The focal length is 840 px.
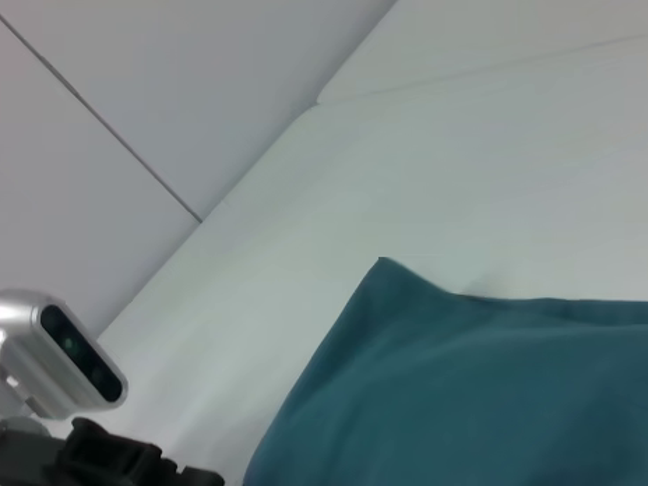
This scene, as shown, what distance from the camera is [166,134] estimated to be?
93.8 cm

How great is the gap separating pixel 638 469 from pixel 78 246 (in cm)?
70.8

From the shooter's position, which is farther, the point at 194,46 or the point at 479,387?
the point at 194,46

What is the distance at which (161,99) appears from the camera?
932 millimetres

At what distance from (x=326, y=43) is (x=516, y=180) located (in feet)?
1.727

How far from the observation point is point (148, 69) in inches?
36.34

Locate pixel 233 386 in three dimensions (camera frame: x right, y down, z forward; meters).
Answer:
(-0.064, 0.103, 0.601)

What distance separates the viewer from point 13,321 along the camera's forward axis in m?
0.490

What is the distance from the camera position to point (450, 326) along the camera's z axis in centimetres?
43.8

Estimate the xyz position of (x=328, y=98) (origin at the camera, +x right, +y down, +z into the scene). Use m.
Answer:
(0.005, -0.161, 0.952)

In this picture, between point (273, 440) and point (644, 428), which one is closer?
point (644, 428)

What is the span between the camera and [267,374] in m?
0.579

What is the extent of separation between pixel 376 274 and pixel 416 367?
11.1 cm

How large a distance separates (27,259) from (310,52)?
401 mm

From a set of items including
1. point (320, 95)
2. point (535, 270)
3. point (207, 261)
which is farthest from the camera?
point (320, 95)

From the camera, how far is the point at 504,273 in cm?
47.9

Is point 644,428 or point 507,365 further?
point 507,365

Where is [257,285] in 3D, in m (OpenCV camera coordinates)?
(-0.055, 0.036, 0.703)

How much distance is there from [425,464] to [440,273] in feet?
0.566

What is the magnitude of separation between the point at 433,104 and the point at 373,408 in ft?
1.224

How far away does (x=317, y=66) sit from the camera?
3.331 feet

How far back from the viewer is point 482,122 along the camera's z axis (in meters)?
0.641

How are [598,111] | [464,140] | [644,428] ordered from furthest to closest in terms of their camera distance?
[464,140] > [598,111] > [644,428]
